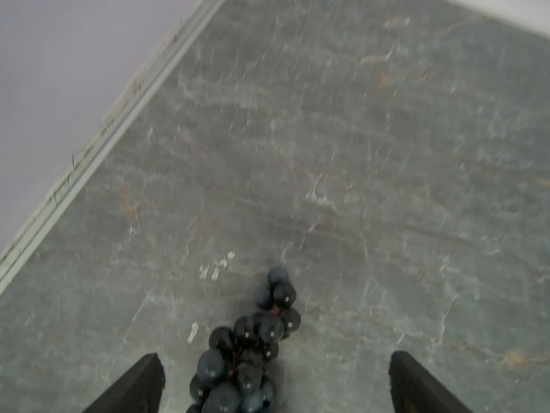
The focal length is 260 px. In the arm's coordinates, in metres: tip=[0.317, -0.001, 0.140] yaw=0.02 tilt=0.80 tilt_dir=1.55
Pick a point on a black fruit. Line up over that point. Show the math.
Black fruit: at (210, 365)
Going straight down, the gripper lands at: (261, 345)
Gap right in the picture ≈ -0.032 m
Gap up in the picture ≈ -0.008 m
Picture right, in the arm's axes = (cos(yaw), sin(yaw)) = (cos(0.02), sin(0.02)) = (1.000, 0.020)
Picture up, in the arm's axes = (-sin(yaw), cos(yaw)) = (-0.020, 1.000)
Move = gap right × picture right + gap up × picture up = -0.032 × (1.000, 0.020) + (-0.008) × (-0.020, 1.000) = (-0.032, -0.009) m
Goal = tip + move = (0.317, -0.001) + (-0.032, -0.009) = (0.285, -0.010) m
Length of the move = √((-0.032)² + (-0.009)²) = 0.033 m
Lined up to begin with (within 0.02 m)? 0.033 ≥ 0.02, so no
